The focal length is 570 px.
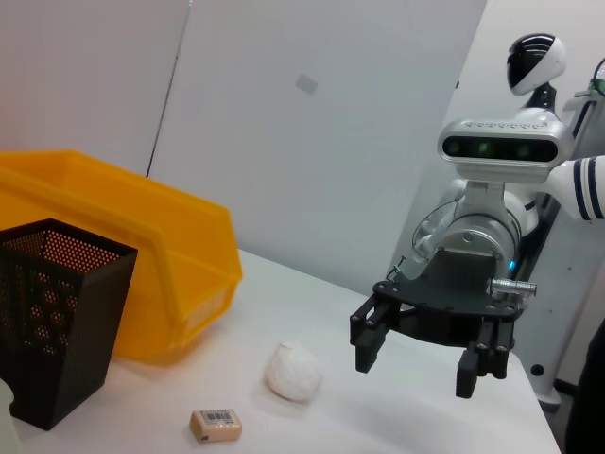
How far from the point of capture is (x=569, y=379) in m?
2.440

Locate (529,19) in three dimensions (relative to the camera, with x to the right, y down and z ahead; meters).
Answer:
(0.955, -0.860, 2.379)

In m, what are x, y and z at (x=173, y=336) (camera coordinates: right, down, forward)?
(-0.098, 0.085, 0.461)

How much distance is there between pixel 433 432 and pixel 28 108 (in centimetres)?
70.0

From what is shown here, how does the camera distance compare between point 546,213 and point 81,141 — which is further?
point 546,213

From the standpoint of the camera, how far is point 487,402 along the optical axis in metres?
0.629

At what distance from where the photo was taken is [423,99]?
84.2 cm

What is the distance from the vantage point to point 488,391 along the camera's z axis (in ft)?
2.161

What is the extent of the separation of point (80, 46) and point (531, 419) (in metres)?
0.739

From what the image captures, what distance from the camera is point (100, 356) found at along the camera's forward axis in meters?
0.414

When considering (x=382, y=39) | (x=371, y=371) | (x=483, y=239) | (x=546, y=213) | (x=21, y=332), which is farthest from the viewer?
(x=546, y=213)

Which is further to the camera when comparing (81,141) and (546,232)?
(546,232)

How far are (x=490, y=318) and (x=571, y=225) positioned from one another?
70.68 inches

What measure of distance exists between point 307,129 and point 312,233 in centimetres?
16.0

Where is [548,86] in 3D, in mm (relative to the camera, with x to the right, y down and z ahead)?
(875, -496, 2016)

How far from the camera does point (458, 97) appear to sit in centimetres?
249.2

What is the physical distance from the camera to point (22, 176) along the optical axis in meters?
0.463

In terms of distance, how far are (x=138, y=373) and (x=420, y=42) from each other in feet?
1.989

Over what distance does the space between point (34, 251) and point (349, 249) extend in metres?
0.547

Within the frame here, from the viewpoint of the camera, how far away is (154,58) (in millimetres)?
825

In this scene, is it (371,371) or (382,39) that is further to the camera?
(382,39)

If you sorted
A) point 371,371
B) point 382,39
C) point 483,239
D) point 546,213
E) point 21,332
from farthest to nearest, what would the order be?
point 546,213 → point 382,39 → point 371,371 → point 483,239 → point 21,332

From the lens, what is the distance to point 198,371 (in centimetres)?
50.4
